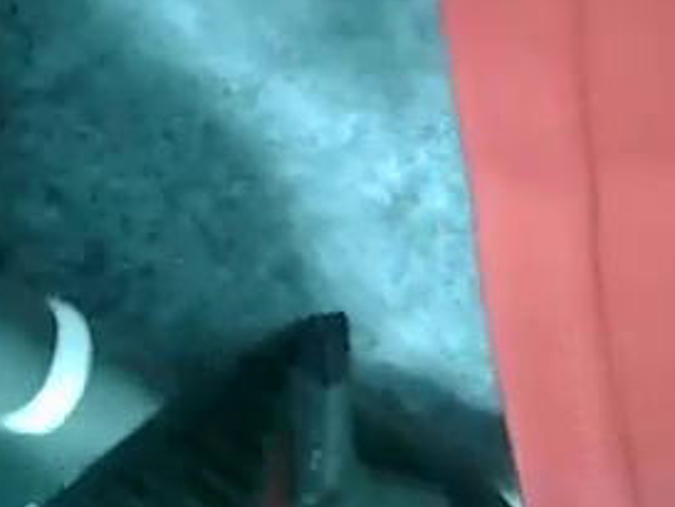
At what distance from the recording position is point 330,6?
4.85 inches

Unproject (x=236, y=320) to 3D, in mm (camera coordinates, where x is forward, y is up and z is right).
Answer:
(161, -9, -14)

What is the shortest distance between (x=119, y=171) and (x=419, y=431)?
6.9cm

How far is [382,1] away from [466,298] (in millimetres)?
51

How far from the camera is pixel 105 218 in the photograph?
0.478 ft

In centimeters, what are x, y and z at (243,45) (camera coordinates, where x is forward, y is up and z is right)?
(12.6, 2.3, -1.1)

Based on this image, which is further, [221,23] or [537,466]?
[537,466]

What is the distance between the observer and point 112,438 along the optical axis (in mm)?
115

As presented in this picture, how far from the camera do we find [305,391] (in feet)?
0.387

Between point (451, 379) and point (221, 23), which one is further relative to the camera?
point (451, 379)

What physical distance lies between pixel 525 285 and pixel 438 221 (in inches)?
0.60

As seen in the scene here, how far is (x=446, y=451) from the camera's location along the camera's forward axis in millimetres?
184

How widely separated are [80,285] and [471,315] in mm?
54

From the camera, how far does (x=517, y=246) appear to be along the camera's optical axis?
147 millimetres

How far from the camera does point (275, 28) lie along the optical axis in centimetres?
12.5

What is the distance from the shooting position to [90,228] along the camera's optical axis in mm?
147

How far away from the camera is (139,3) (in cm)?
12.2

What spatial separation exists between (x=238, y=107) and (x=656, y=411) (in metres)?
0.077

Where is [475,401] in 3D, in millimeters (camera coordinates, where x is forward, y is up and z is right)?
(176, -23, 21)

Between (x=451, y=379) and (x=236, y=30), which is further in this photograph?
(x=451, y=379)

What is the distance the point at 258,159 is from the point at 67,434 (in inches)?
1.64
